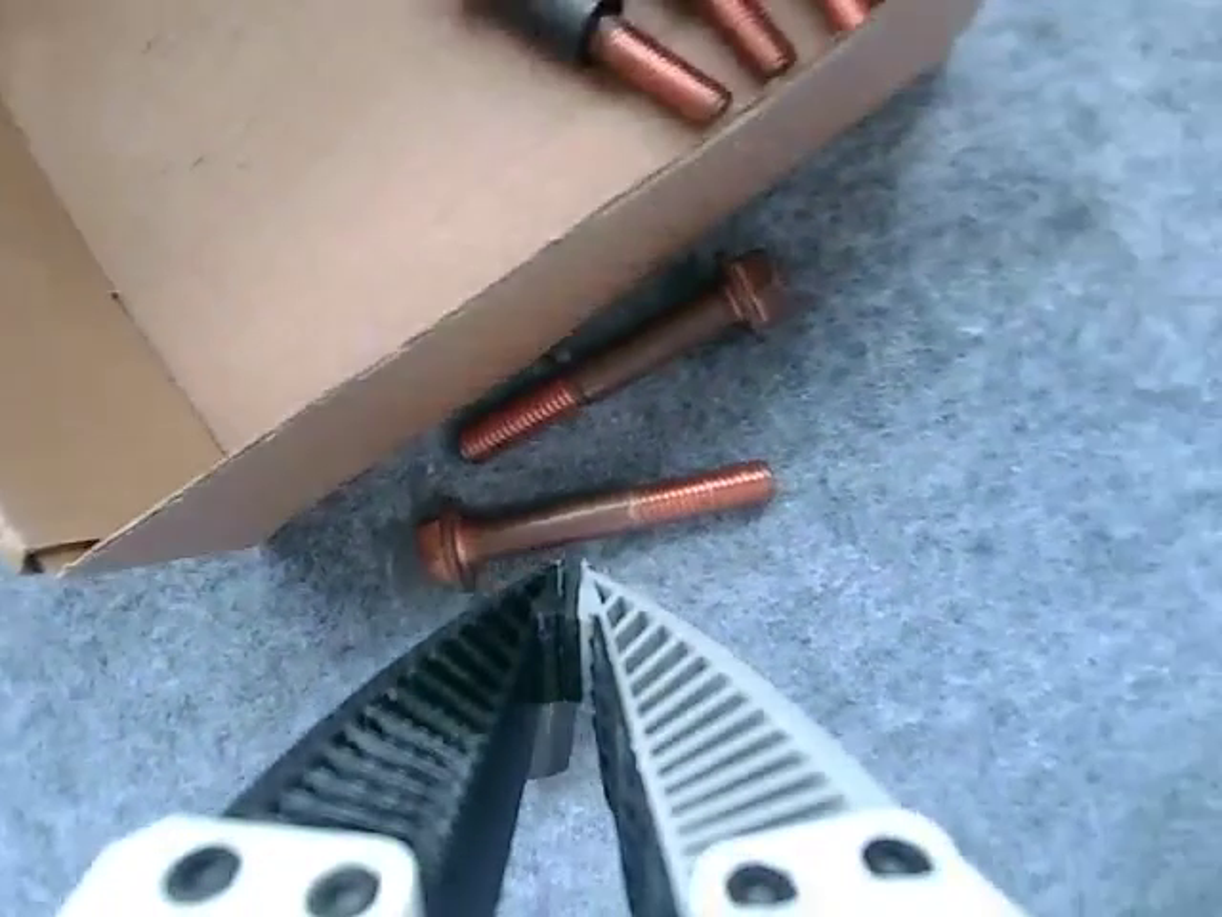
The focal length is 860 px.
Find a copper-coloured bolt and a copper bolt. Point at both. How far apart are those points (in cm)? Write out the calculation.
Copper-coloured bolt: at (749, 297), depth ≈ 16.5 cm
Copper bolt: at (455, 543), depth ≈ 17.7 cm
Offset across the image ≈ 7.6 cm
Depth offset = 17.7 - 16.5 = 1.2 cm
Total distance = sqrt(offset across the image^2 + depth offset^2) = sqrt(7.6^2 + 1.2^2) = 7.7 cm
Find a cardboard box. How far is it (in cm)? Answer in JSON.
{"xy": [294, 224], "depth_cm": 19.2}
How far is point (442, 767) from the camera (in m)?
0.089
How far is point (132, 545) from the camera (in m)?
0.139
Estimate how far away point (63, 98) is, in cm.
20.0
